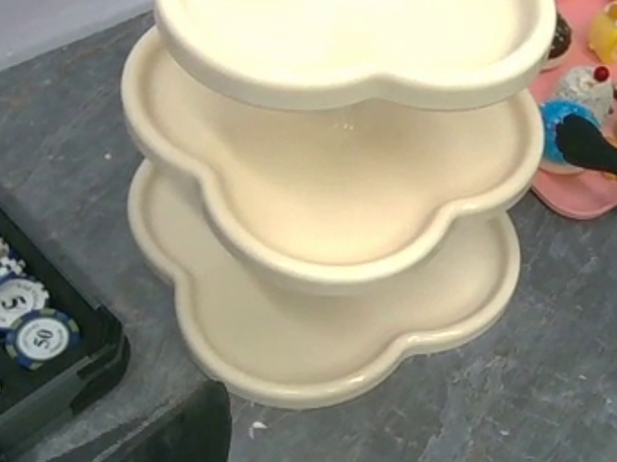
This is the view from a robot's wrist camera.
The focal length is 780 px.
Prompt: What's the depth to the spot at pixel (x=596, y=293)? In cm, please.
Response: ~55.4 cm

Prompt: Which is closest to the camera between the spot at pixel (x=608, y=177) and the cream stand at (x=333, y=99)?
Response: The cream stand at (x=333, y=99)

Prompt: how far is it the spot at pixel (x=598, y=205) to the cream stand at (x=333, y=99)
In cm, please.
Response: ~34.6 cm

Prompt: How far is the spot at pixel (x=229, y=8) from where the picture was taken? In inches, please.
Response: ~14.2 in

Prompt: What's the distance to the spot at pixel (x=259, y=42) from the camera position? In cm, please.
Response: ~35.0 cm

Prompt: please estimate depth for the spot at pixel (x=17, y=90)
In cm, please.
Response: ~66.6 cm

